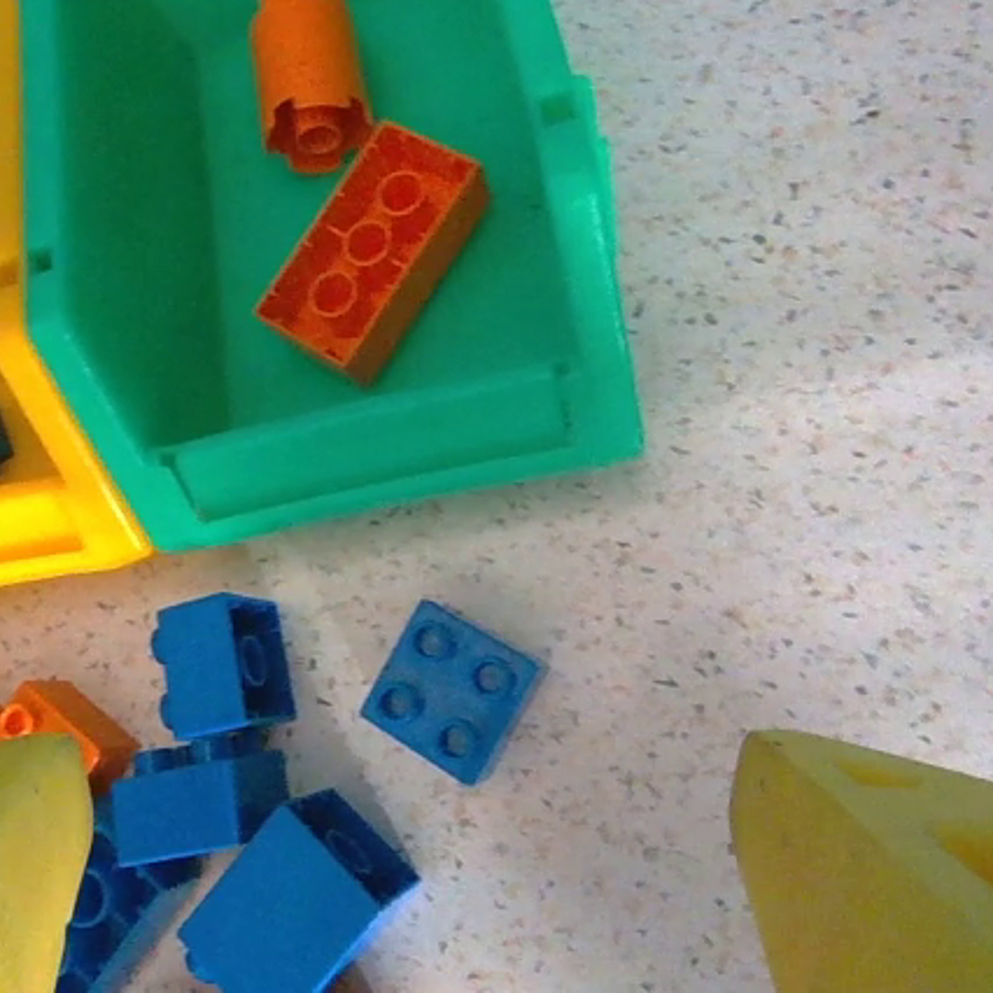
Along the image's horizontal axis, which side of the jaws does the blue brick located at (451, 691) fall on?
right
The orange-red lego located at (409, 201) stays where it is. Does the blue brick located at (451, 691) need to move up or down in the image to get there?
up
